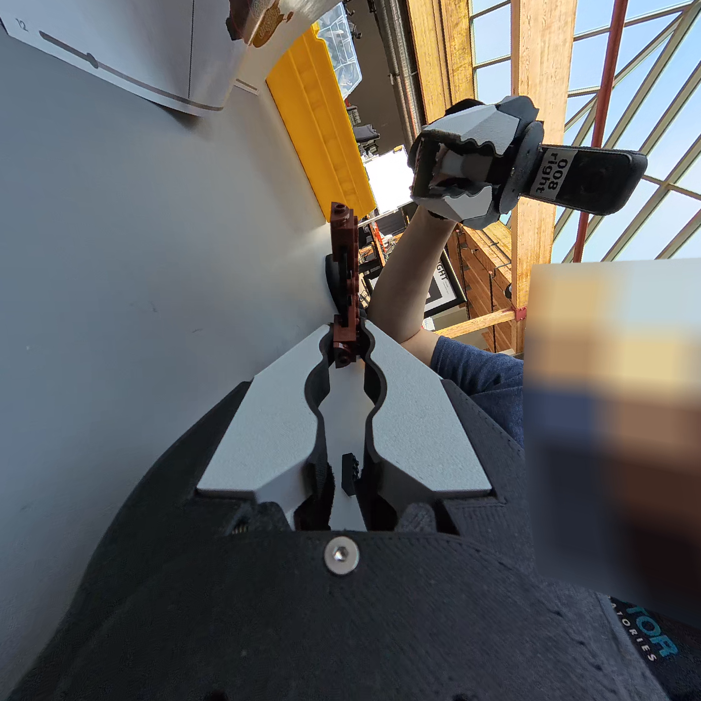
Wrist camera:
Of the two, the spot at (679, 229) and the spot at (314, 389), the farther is the spot at (679, 229).
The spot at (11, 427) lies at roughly 70 mm from the camera.
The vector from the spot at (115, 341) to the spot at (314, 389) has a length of 71 mm.
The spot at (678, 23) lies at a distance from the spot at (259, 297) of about 7299 mm.
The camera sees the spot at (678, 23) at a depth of 3962 mm.
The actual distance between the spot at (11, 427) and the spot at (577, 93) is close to 7313 mm.
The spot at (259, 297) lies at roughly 215 mm from the camera.
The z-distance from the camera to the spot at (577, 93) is 4758 mm.
